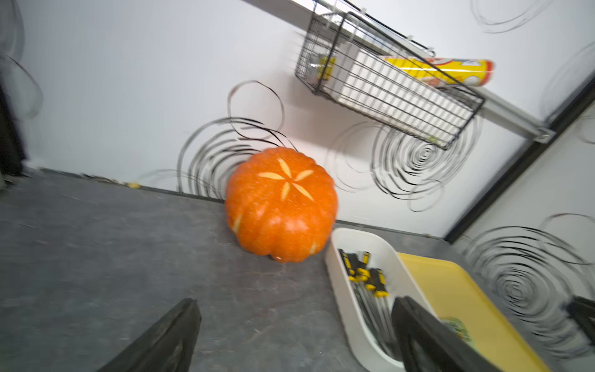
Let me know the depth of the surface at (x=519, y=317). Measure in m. 0.588 m
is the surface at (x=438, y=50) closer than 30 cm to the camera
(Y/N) N
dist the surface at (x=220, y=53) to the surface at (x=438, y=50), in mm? 453 mm
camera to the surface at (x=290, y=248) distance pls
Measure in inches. 13.8 in
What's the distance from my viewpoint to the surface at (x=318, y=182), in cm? 39.6 cm
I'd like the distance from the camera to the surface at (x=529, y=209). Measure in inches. 24.0 in
